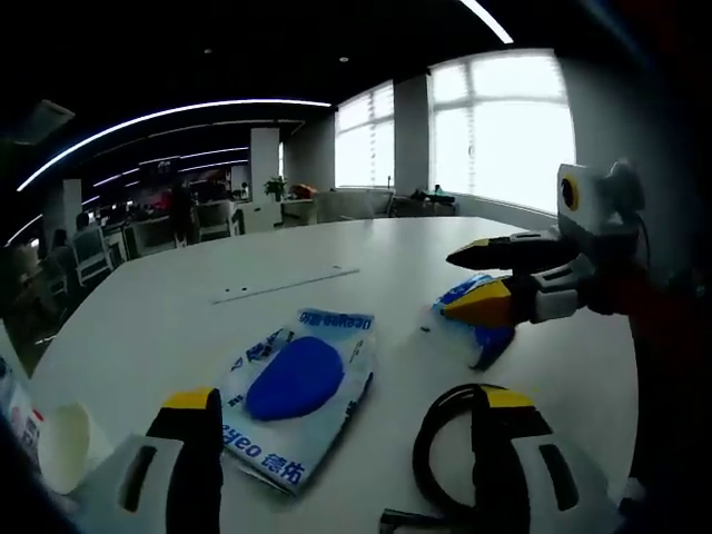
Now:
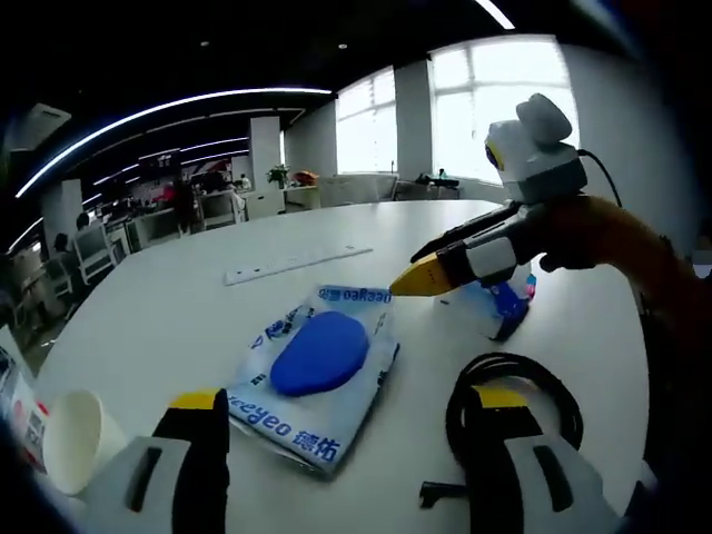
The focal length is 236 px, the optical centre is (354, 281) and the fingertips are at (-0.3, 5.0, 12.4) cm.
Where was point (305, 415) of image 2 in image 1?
[275, 439]
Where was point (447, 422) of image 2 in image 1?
[414, 452]
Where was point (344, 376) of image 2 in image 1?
[316, 403]
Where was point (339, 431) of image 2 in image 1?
[306, 455]
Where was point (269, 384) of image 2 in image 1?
[245, 406]
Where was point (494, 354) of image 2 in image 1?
[470, 385]
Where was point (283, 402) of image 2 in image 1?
[255, 425]
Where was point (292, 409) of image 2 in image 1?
[262, 433]
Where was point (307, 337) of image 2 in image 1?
[285, 362]
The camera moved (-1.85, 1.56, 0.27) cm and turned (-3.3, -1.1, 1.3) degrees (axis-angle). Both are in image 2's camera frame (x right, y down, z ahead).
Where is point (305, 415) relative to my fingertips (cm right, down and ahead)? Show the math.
In image 1: (275, 439)
Lens distortion: too large to triangulate
Depth ≈ 14.2 cm
Right of the camera ≈ -3.4 cm
Down from the camera ≈ 9.3 cm
From the fingertips = (right, down, depth) − fingertips = (-3.4, 9.3, 14.2) − (-0.3, 5.0, 12.4) = (-3.1, 4.3, 1.8) cm
Is that point where the fingertips would close? no
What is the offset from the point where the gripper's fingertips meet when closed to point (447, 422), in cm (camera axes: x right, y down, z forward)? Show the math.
In image 1: (414, 452)
Lens distortion: too large to triangulate
Depth ≈ 14.0 cm
Right of the camera ≈ 6.8 cm
Down from the camera ≈ 10.3 cm
From the fingertips = (right, down, depth) − fingertips = (6.8, 10.3, 14.0) − (-0.3, 5.0, 12.4) = (7.1, 5.3, 1.6) cm
Is that point where the fingertips would close? no
